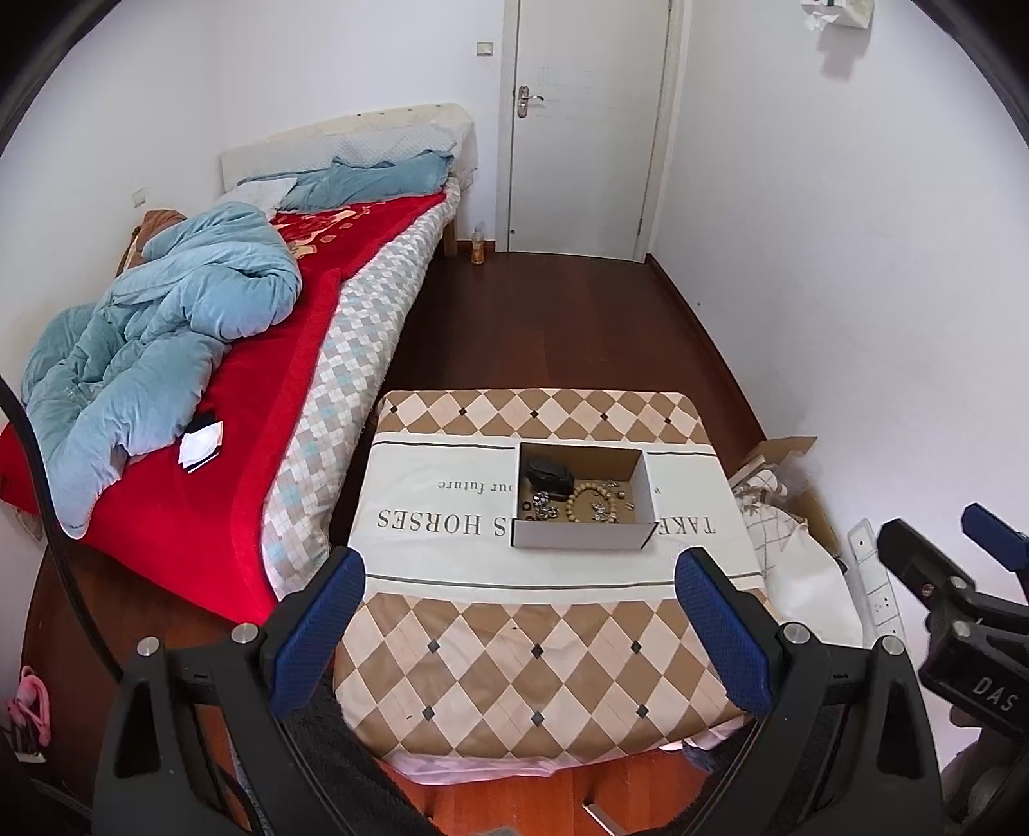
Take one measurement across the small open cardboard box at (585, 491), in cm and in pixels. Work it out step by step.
True span ≈ 14.0 cm
Edge pixels: (583, 549), (587, 446)
Span in pixels = sqrt((587 - 583)^2 + (549 - 446)^2) = 103 px
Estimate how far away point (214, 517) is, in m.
0.43
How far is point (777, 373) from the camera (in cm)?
109.6
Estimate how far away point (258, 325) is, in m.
0.68
